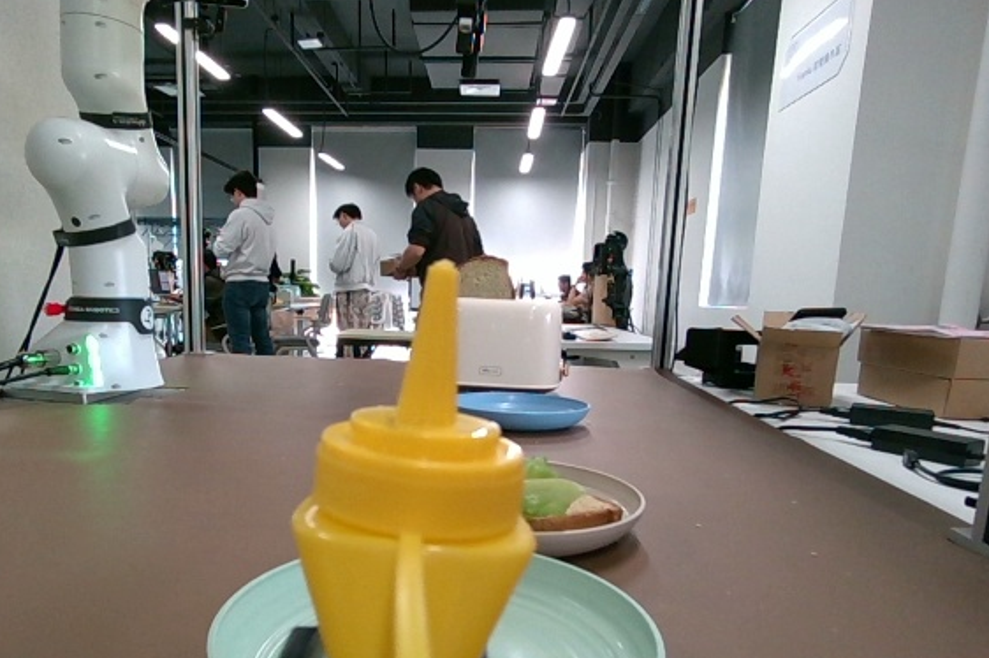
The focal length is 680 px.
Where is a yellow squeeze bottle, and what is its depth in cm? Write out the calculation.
Location: (412, 525)
Endpoints: (302, 568), (533, 542)
Span in pixels = sqrt((533 - 302)**2 + (568 - 542)**2) = 232 px
Actual span ~ 3.9 cm
Depth = focal length * actual span / span in pixels = 680 * 3.9 / 232 = 11.4 cm
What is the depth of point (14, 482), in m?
0.58
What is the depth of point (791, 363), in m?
1.22
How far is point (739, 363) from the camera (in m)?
1.41
